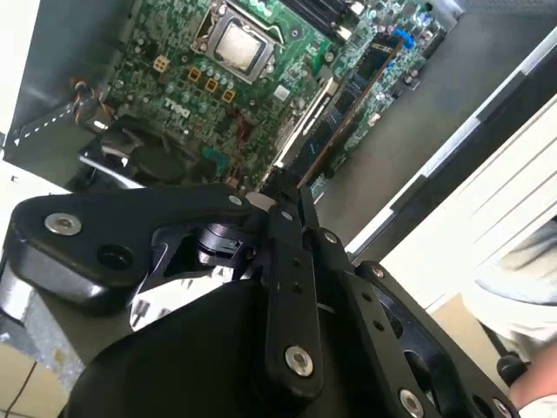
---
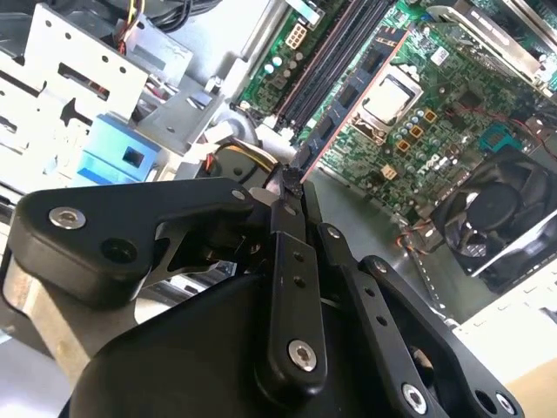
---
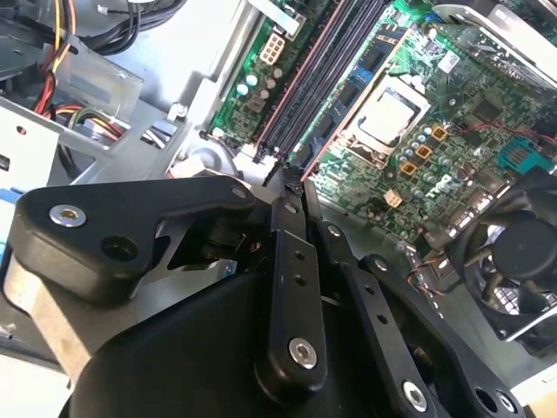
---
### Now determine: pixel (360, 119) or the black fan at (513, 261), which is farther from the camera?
pixel (360, 119)

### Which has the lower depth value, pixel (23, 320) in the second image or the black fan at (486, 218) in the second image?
pixel (23, 320) in the second image

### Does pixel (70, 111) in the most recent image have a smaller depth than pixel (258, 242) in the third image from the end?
No

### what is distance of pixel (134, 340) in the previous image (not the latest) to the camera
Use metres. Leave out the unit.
0.059

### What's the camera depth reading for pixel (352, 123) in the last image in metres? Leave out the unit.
0.276

